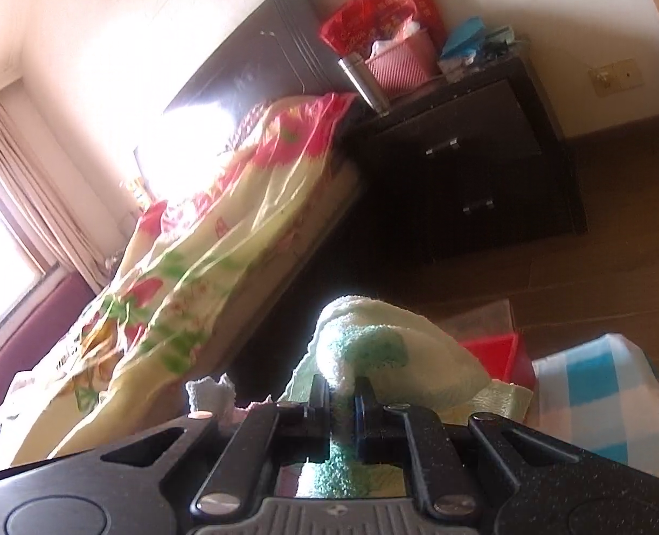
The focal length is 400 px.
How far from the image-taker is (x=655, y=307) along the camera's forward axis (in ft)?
1.88

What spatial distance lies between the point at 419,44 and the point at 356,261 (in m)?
0.63

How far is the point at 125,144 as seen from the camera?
219.6 cm

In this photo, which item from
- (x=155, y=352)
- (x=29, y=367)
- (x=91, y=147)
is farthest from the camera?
(x=91, y=147)

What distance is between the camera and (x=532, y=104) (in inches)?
28.98

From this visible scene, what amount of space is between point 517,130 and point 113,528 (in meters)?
0.94

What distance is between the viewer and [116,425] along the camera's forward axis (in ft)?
1.74

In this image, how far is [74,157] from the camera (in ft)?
8.51

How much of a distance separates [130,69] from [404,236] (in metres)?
1.70

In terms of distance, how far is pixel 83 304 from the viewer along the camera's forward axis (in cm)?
244.2

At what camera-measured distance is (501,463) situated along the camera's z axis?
2.51 inches

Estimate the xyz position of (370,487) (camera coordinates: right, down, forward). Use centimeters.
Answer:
(1.2, 6.2, 10.2)

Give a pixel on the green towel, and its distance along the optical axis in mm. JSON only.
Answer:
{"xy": [376, 349], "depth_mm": 124}

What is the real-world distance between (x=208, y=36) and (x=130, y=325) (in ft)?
4.14

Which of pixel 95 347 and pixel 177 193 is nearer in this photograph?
pixel 95 347

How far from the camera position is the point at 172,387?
61.9cm

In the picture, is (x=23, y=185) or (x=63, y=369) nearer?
(x=63, y=369)

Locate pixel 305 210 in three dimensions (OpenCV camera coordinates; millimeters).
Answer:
(-56, -131, 918)
